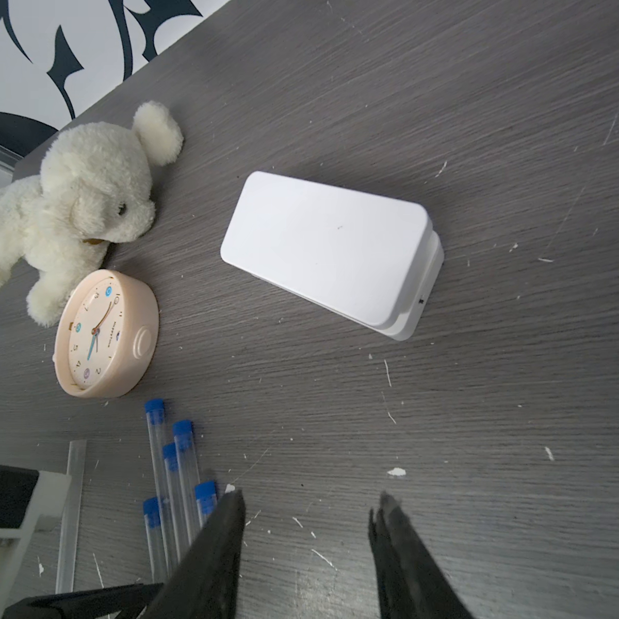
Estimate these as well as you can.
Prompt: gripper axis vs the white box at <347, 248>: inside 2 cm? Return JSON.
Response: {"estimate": false}

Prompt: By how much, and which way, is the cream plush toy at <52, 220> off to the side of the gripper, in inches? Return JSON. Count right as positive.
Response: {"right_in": -9.6}

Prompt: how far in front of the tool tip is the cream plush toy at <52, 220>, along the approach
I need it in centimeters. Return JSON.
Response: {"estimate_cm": 25.0}

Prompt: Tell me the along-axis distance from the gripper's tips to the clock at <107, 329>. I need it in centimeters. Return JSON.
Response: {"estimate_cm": 24.0}

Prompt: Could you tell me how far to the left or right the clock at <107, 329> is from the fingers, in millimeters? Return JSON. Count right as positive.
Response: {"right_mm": -215}

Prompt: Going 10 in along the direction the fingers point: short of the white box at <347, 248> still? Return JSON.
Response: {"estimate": false}

